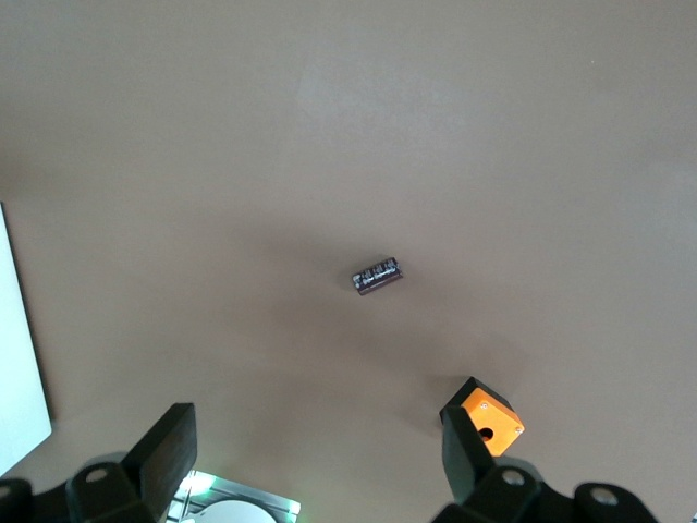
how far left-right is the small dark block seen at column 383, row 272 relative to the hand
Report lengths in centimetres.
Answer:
Right: 6 cm.
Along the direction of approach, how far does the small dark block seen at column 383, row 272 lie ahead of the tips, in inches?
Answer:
Approximately 15 in.
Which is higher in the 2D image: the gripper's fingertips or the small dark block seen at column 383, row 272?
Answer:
The small dark block seen at column 383, row 272.
